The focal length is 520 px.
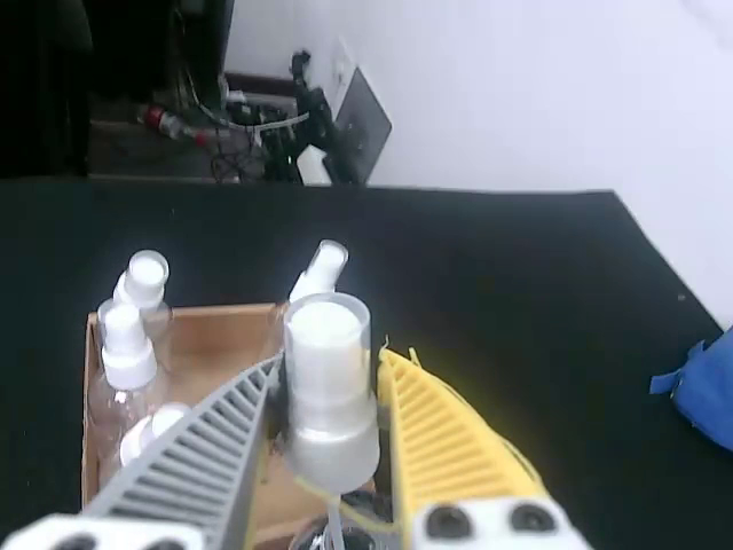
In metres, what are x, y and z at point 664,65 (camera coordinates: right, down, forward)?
(0.400, -0.259, 0.670)

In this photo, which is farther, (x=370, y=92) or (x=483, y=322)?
(x=370, y=92)

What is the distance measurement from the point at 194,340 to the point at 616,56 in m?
0.687

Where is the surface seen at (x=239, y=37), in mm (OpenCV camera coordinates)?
(-339, -690, 1569)

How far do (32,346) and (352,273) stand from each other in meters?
0.258

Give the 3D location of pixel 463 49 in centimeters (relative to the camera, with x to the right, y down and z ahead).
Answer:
(20.6, -40.6, 97.6)

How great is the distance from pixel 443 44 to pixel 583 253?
593 millimetres

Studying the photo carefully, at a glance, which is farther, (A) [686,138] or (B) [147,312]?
(A) [686,138]

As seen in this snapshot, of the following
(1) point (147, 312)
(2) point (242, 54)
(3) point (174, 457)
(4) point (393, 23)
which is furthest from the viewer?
(2) point (242, 54)

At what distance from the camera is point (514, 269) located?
0.558 metres

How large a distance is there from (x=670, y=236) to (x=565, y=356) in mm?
304

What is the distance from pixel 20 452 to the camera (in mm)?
312

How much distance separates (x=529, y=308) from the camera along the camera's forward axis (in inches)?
20.76

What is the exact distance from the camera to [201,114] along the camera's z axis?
1.497 m

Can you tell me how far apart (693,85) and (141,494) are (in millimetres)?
766

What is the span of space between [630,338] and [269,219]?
389 millimetres

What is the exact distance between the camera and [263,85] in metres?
1.624

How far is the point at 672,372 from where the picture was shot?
51.5 centimetres

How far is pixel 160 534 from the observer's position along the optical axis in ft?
0.226

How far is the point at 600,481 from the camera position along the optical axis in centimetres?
42.8

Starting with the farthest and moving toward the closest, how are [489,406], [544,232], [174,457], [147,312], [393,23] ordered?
[393,23] > [544,232] > [489,406] > [147,312] > [174,457]

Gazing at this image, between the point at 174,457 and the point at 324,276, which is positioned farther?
the point at 324,276

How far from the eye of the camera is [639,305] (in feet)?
1.915
